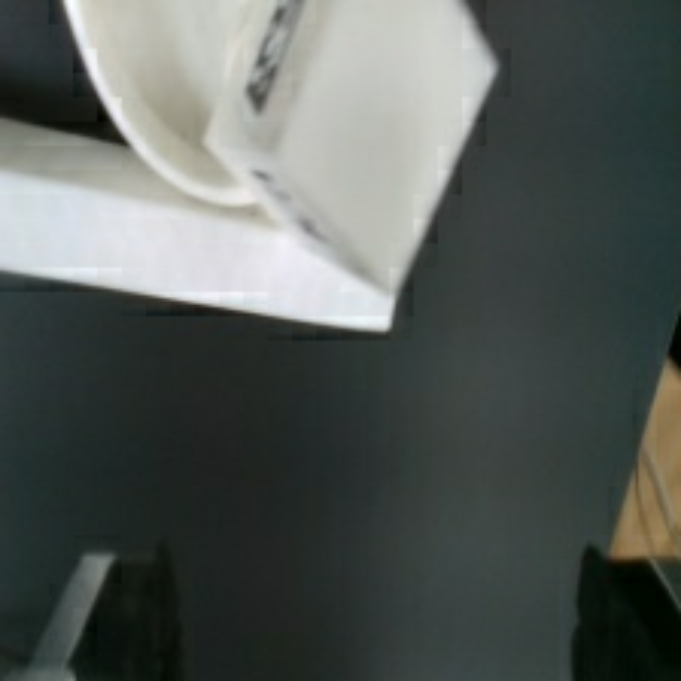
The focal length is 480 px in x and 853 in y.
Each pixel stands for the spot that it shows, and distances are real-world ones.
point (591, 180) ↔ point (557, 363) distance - 0.06m.
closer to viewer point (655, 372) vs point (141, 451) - Point (141, 451).
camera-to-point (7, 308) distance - 0.20m.
